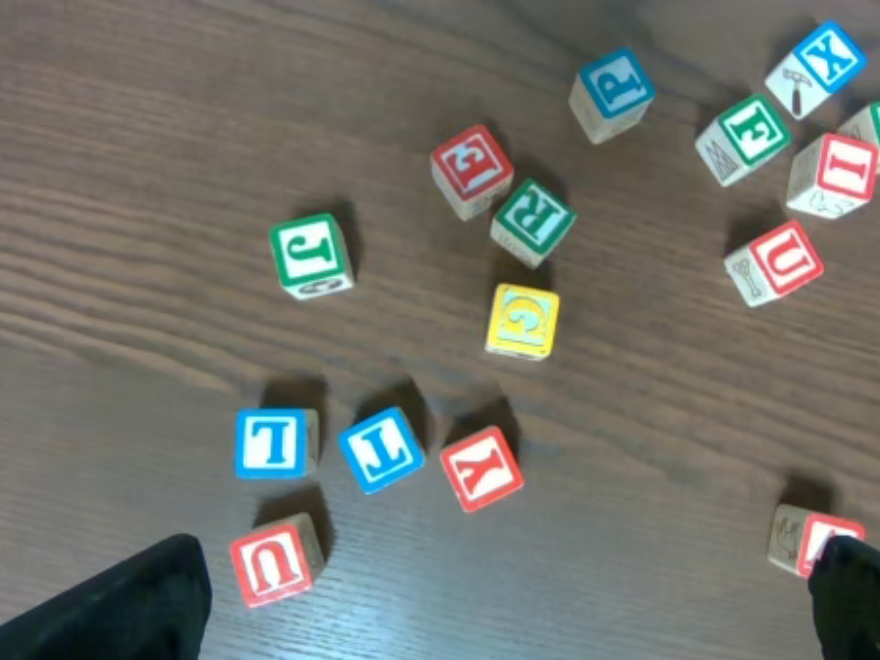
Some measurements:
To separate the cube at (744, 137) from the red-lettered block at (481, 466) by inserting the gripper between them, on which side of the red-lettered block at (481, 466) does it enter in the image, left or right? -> right
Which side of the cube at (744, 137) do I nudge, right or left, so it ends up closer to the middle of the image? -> right
